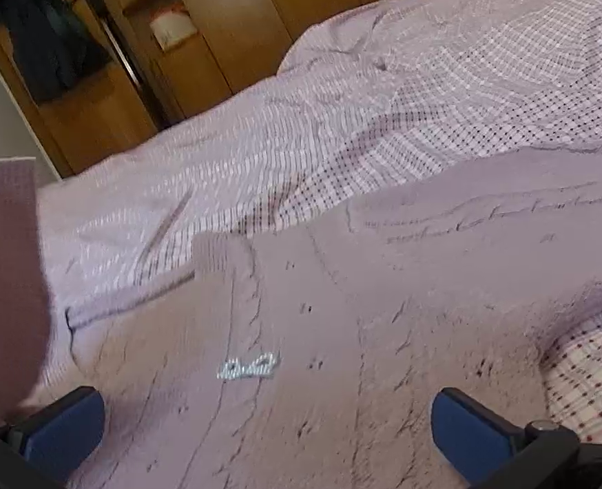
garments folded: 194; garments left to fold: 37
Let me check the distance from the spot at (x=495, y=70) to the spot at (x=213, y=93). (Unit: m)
Approx. 2.77 meters
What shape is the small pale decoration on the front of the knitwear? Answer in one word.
Bow
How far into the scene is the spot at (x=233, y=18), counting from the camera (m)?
Approx. 2.83 meters
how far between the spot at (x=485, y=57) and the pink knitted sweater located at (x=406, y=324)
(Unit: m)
Approx. 0.45 meters
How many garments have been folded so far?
194 garments
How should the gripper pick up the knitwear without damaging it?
Pinch a thick fold of the fabric gently and lift slowly so the knit doesn't snag or stretch.
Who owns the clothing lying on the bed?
I can't tell from the photo who owns it.
